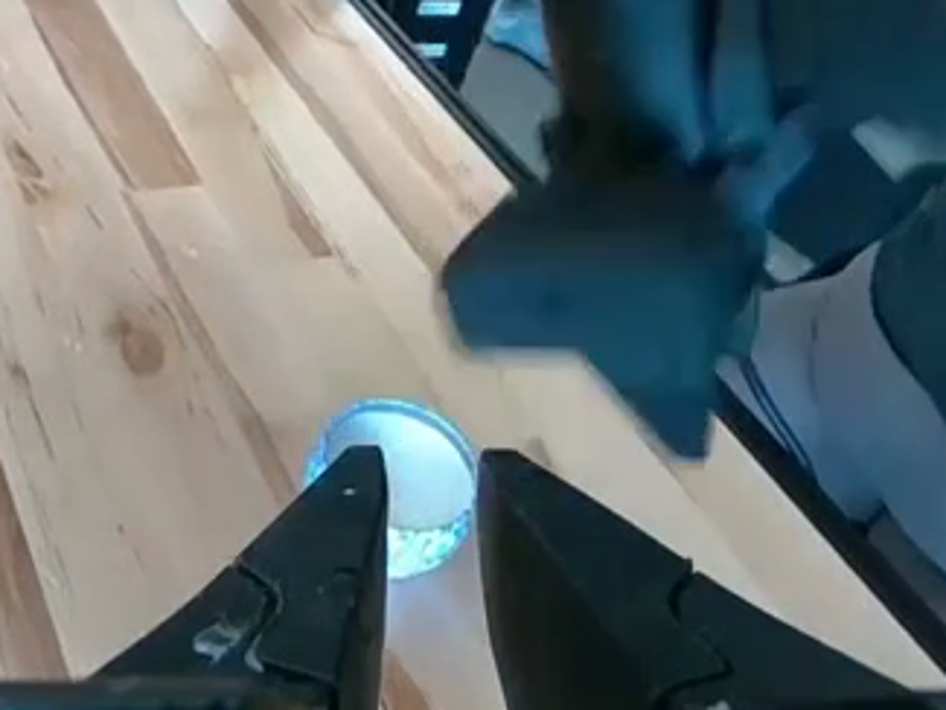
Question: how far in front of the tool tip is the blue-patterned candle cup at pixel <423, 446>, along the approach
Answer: Something like 22.0 cm.

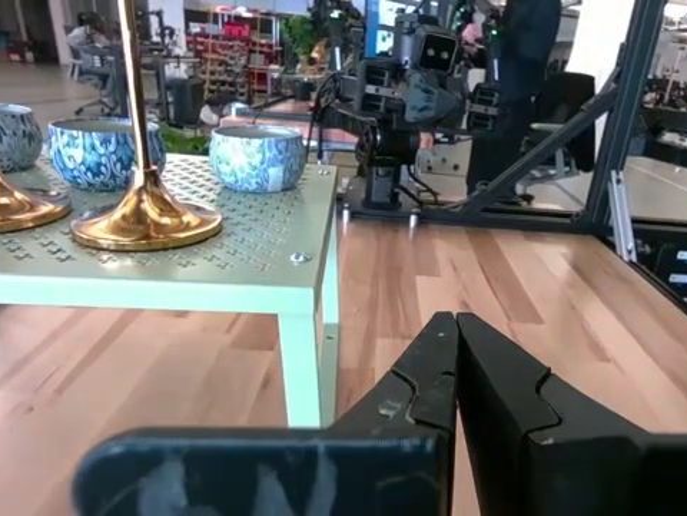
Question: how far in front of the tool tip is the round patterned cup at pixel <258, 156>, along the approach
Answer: Something like 19.5 cm.

